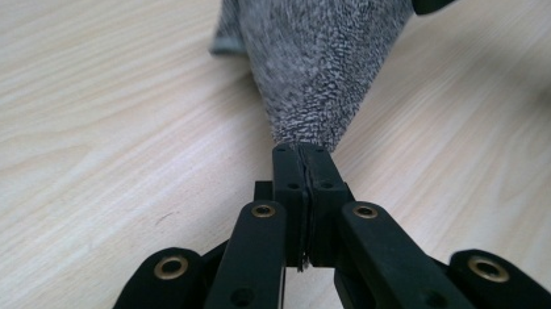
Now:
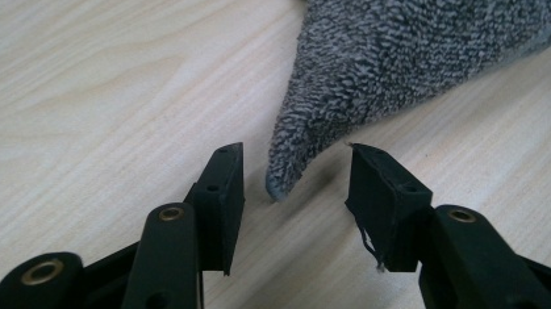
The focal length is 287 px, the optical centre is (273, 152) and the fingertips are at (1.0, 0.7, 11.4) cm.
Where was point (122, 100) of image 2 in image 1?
[23, 184]
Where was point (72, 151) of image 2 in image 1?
out of view
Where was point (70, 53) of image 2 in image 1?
out of view
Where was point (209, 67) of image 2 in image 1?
[114, 155]
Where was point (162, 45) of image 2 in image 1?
[74, 134]
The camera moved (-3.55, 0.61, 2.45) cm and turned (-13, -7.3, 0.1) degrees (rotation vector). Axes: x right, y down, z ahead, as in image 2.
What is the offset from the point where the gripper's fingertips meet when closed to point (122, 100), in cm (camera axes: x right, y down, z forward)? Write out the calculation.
Match in image 1: (23, 184)
Lens distortion: small
Without the rotation = (23, 184) rotated by (13, 7.3, -0.1) degrees = (81, 119)
Parallax in x = 81 - 122 = -41 px
Pixels from centre = 81 - 273 = -192 px
Depth = (focal length * move right - pixels from centre * move ahead) / parallax = (287 * (-3.55) - (-192) * 2.45) / (-41) = (-1018.85 - (-470.4)) / (-41) = -548.45 / (-41) = 13.4 cm
Right of the camera = (x - centre x) * depth / focal length = (122 - 273) * 13.4 / 287 = -7.1 cm
Down from the camera = (y - centre y) * depth / focal length = (100 - 152) * 13.4 / 287 = -2.4 cm
Offset = (right, down, depth) - fingertips = (-7.1, -2.4, 13.4) - (1.0, 0.7, 11.4) = (-8.1, -3.1, 2.0) cm
If I closed now, would that point be between the fingertips? no
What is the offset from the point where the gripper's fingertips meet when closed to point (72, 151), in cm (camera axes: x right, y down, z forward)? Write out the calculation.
Match in image 1: out of view, so can't triangulate
Depth by eye ≈ 11.9 cm
Right of the camera = (x - centre x) * depth / focal length = (72 - 273) * 11.9 / 287 = -8.3 cm
Down from the camera = (y - centre y) * depth / focal length = (151 - 152) * 11.9 / 287 = 0.0 cm
Offset = (right, down, depth) - fingertips = (-8.3, 0.0, 11.9) - (1.0, 0.7, 11.4) = (-9.3, -0.7, 0.5) cm
If I closed now, would that point be between the fingertips? no
